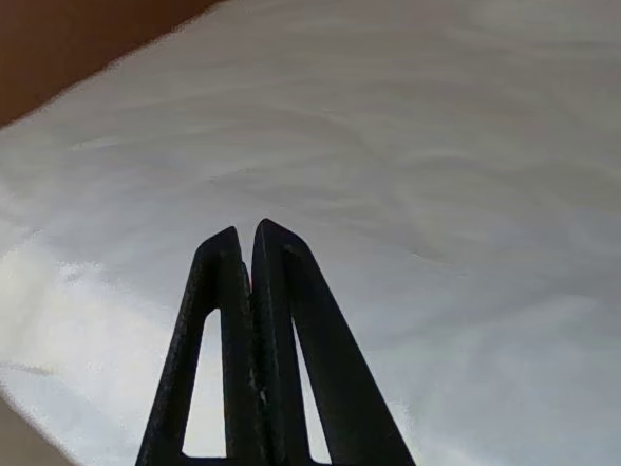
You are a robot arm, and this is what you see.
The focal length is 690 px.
Operator: Please report the distance between the lens and the point at (x=113, y=332). Give it in centimetres.
Robot: 64.4 centimetres
Operator: Along the viewing direction, how far away is the point at (x=223, y=94)? Give it in centimetres.
Robot: 86.1 centimetres
Operator: What's nearer the camera in this picture, the point at (x=606, y=179) or the point at (x=55, y=43)?
Robot: the point at (x=606, y=179)
Operator: distance camera the point at (x=548, y=196)
Give it in centimetres.
Robot: 64.6 centimetres
Operator: Is the point at (x=312, y=190) less than 100 centimetres out from the lens?
Robot: yes
